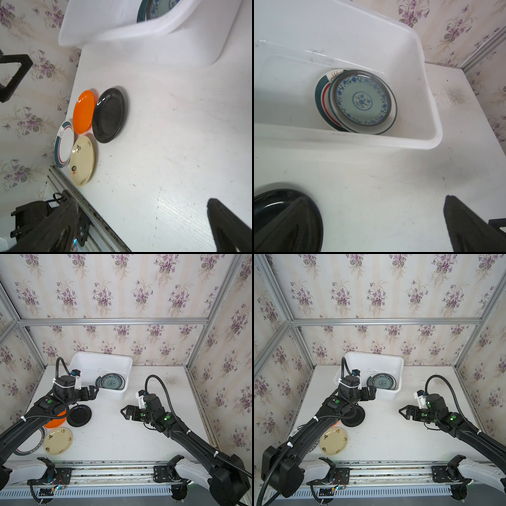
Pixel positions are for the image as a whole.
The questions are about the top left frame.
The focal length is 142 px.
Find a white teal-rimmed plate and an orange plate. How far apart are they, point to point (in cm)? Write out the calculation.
White teal-rimmed plate: pixel (64, 144), depth ≈ 60.0 cm
Orange plate: pixel (83, 112), depth ≈ 51.9 cm
Offset in the image plane ≈ 16.6 cm
Depth offset = 60.0 - 51.9 = 8.1 cm
Total distance = √(offset in the image plane² + depth offset²) = √(16.6² + 8.1²) = 18.5 cm
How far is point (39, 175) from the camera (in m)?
0.67
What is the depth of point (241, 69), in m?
0.22
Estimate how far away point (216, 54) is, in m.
0.23
